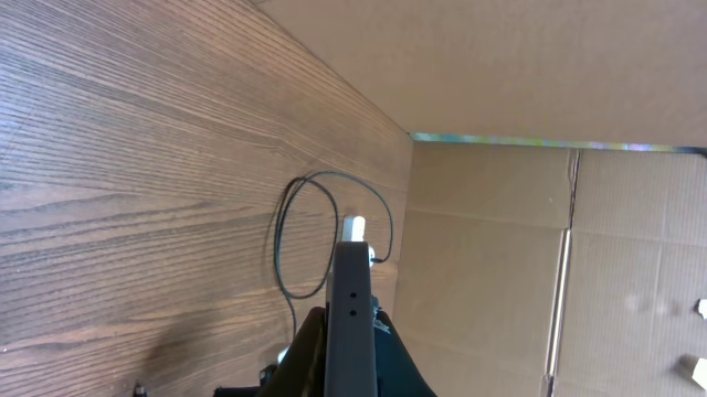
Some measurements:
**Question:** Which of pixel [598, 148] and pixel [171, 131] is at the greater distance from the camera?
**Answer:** pixel [598, 148]

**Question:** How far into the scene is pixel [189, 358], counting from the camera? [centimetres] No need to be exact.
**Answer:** 41

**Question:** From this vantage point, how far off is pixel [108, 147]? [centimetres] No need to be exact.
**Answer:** 31

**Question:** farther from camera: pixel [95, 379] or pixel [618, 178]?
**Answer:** pixel [618, 178]

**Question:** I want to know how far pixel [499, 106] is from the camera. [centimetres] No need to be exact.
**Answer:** 72

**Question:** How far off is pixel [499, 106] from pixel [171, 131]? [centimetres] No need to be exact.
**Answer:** 60

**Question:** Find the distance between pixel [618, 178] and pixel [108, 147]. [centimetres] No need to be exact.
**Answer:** 103

